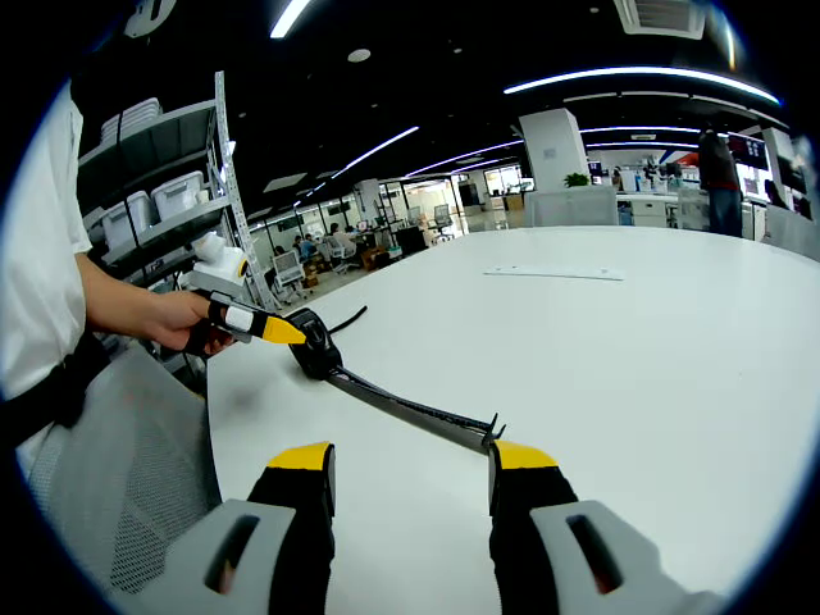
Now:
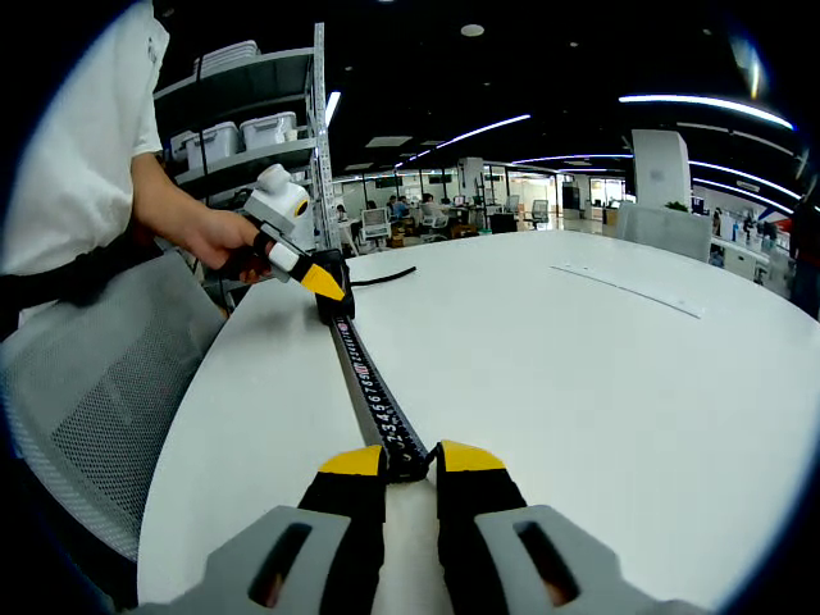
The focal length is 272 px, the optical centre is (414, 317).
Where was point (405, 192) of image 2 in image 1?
[308, 229]
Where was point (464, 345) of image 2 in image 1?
[452, 361]
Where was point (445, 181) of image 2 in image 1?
[344, 209]
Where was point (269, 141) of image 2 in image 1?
[182, 206]
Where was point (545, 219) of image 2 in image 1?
[448, 222]
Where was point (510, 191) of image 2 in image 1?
[409, 204]
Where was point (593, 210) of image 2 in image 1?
[493, 201]
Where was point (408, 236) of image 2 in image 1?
[320, 272]
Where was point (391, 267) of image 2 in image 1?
[345, 311]
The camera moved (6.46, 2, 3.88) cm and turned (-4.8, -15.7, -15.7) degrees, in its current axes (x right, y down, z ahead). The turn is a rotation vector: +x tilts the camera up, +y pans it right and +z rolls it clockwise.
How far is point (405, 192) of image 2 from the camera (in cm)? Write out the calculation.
Same point in image 1: (308, 229)
Lens distortion: too large to triangulate
Depth ≈ 527.8 cm
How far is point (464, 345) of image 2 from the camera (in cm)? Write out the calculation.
Same point in image 1: (452, 361)
Lens distortion: small
With the camera's turn undone = (452, 361) rotated by (4.8, 15.7, 15.7) degrees = (520, 360)
Parallax in x = 520 − 464 = 56 px
Pixels from centre = 520 − 414 = 106 px
Depth = (focal length × move right − pixels from centre × move ahead) / parallax = (272 × 6.46 − 106 × 3.88) / 56 = (1757.12 − 411.28) / 56 = 1345.84 / 56 = 24.0 cm
